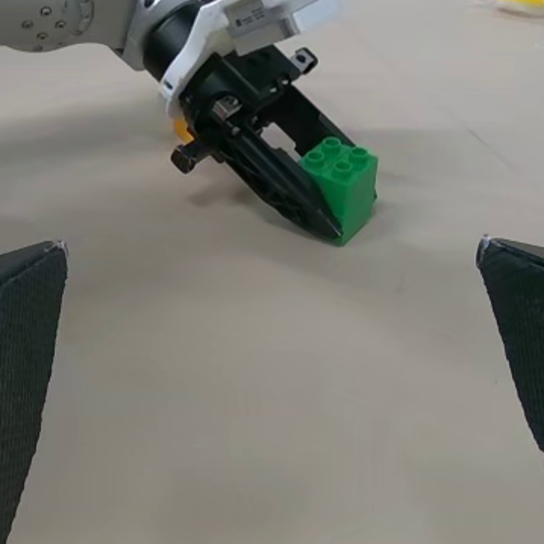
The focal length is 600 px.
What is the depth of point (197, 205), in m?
0.32
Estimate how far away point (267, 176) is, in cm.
28.7
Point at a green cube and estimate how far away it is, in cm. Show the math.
Pixel: (343, 168)
Edges: (329, 139), (365, 222)
Span in pixels = √((365 - 329)² + (222 - 139)²) = 90 px
True span ≈ 4.6 cm
Distance from the camera = focal length × true span / span in pixels = 600 × 4.6 / 90 = 30.7 cm
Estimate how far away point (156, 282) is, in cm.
27.4
